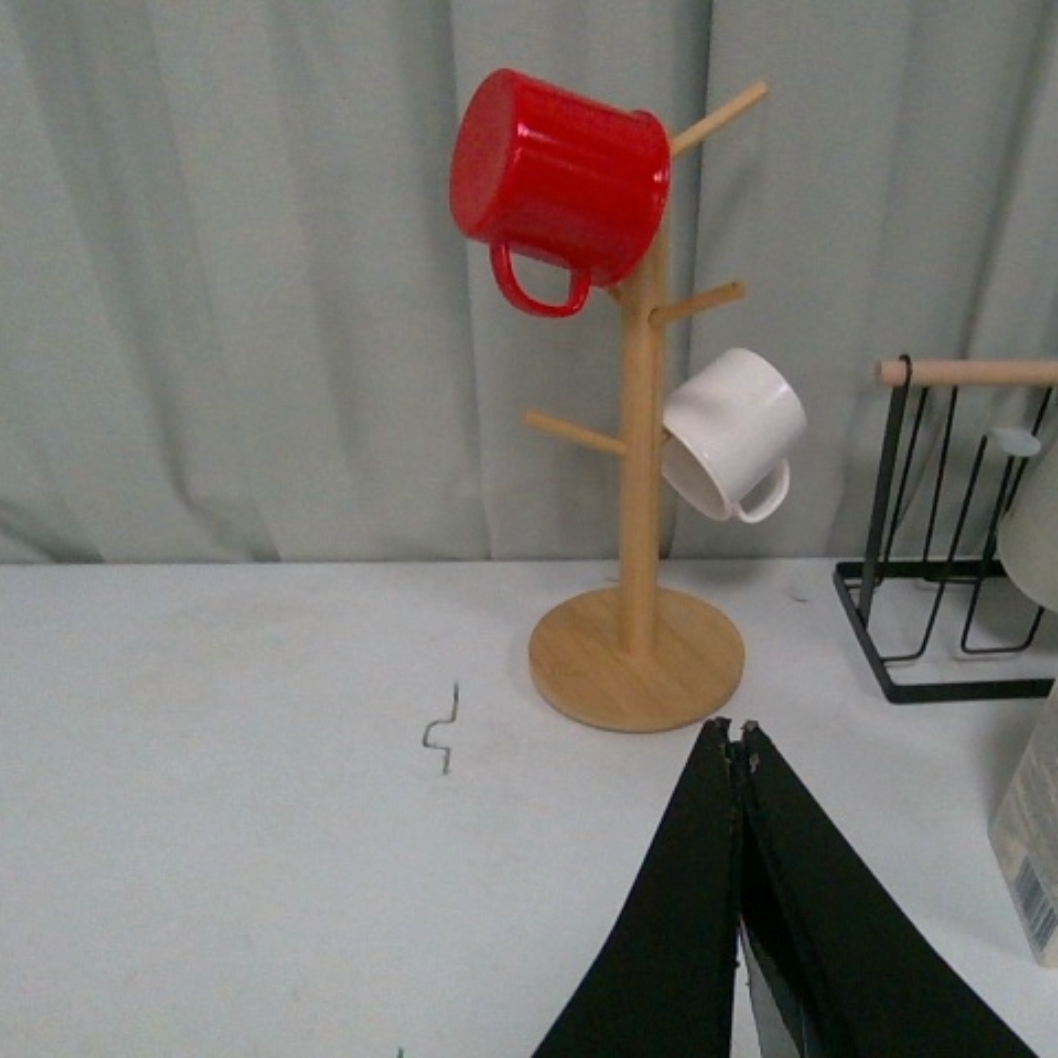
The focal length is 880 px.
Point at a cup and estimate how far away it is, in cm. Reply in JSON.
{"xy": [735, 419], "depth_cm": 44.9}
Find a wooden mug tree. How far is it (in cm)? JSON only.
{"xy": [638, 655], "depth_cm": 50.8}
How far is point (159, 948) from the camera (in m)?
0.364
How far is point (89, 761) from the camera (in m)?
0.451
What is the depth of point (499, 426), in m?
0.535
